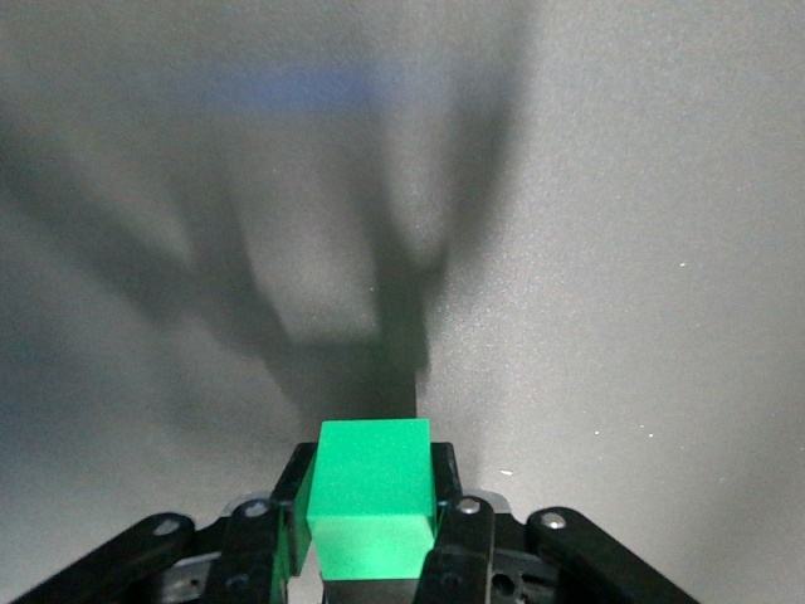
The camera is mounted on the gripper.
- Ignore everything else; how wide is the green cube? [cm]
= 3.4
- How far is the green cube from me, looking through this camera? [cm]
= 13.2
